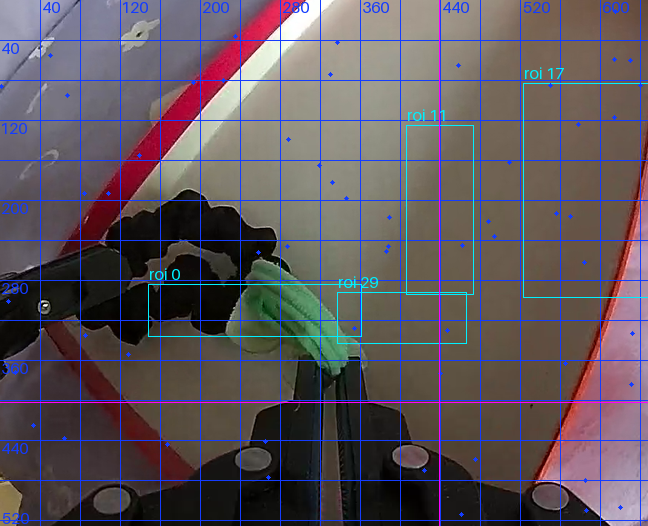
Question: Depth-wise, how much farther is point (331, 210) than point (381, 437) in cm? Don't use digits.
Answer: Nine centimetres

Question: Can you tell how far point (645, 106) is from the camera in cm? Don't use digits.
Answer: Thirteen centimetres

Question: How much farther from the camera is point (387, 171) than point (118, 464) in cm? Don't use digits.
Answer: Three centimetres

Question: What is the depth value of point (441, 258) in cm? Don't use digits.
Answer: Fifteen centimetres

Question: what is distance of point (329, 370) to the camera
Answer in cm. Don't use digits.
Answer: Twelve centimetres

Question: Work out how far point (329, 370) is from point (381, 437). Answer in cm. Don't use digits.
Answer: Three centimetres

